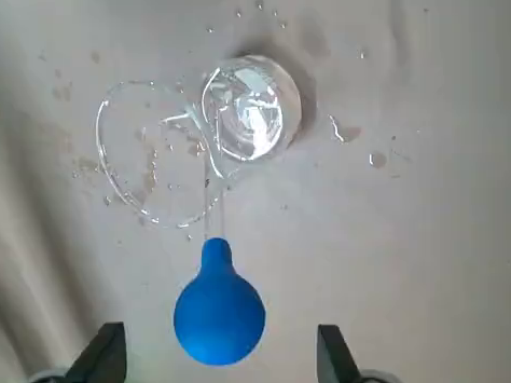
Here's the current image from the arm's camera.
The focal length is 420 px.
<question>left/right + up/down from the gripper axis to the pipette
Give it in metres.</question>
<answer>Left: 0.000 m, up: 0.014 m</answer>
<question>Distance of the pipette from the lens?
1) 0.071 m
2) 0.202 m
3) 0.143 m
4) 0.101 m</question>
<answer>3</answer>
